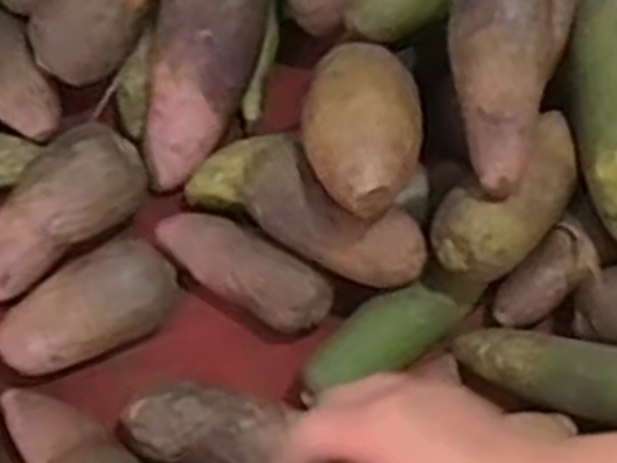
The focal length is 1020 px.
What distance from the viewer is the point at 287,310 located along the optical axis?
762mm

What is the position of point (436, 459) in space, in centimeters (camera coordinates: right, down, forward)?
(5.0, 8.9, 39.1)

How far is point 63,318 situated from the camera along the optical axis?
0.759m

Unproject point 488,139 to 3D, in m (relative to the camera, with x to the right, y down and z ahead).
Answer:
(0.122, -0.061, 0.696)

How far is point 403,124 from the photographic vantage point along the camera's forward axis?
705 millimetres

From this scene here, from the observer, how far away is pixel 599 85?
0.748 m

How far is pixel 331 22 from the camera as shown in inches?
32.82

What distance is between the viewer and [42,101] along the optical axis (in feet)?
2.844

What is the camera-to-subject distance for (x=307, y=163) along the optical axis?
740 millimetres

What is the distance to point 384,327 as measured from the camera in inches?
28.70

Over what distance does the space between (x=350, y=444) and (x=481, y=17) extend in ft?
1.298

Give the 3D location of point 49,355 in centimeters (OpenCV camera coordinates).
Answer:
(-19.2, 9.3, 76.1)

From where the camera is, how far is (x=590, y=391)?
706mm

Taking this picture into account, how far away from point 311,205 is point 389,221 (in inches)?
2.27

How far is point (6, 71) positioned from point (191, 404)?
13.22 inches
